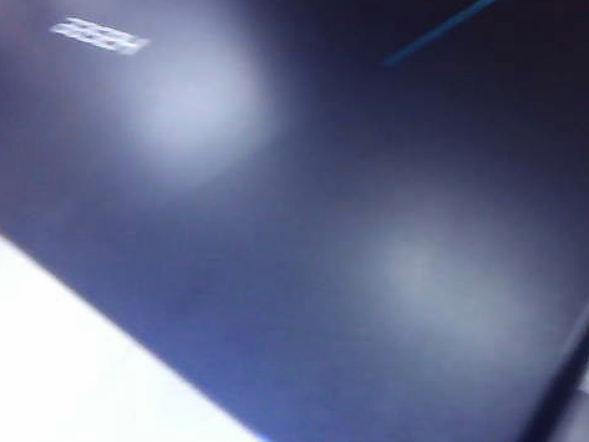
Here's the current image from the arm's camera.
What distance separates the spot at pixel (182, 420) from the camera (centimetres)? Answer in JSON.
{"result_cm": 22.8}
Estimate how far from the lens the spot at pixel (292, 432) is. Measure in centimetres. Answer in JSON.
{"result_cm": 10.7}
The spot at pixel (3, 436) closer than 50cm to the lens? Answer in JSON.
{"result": true}
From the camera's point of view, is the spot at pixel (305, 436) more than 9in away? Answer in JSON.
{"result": false}
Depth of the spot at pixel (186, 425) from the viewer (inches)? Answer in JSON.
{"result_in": 8.9}
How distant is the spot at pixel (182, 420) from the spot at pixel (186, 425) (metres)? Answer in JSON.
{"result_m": 0.003}
